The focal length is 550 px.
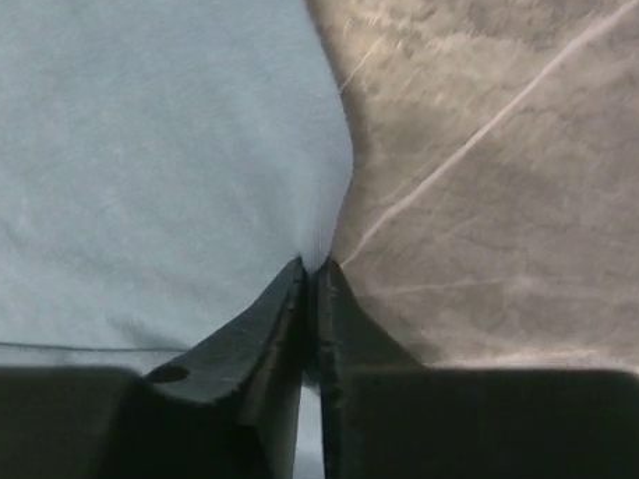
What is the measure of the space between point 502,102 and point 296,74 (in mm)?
48

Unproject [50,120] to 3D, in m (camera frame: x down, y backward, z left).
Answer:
(-0.029, -0.134, 0.066)

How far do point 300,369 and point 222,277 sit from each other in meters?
0.04

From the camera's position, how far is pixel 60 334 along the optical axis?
0.557 feet

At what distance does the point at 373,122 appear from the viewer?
0.13m

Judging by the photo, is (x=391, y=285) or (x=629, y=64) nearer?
(x=629, y=64)

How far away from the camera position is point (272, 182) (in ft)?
0.45

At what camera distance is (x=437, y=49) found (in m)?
0.12

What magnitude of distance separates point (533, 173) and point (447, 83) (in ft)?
0.11

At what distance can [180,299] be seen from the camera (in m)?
0.16

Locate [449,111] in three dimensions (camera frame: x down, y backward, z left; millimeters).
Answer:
(-30, -126, -31)

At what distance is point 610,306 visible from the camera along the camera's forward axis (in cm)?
15.4

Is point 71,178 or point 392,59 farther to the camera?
point 71,178

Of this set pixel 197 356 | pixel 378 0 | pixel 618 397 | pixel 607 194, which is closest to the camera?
pixel 618 397

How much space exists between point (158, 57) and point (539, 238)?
0.10 meters

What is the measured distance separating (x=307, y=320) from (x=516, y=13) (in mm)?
85

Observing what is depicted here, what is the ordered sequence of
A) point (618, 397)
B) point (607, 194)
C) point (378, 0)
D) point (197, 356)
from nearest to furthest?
point (618, 397)
point (197, 356)
point (378, 0)
point (607, 194)

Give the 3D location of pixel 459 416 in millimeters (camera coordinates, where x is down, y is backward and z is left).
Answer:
(10, -32, -8)

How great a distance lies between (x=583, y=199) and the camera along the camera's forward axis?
13.7 cm

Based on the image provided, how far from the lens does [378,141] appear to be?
0.13m

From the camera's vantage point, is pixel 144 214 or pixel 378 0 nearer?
pixel 378 0

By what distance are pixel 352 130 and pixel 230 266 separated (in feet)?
0.17

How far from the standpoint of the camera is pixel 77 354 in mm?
174
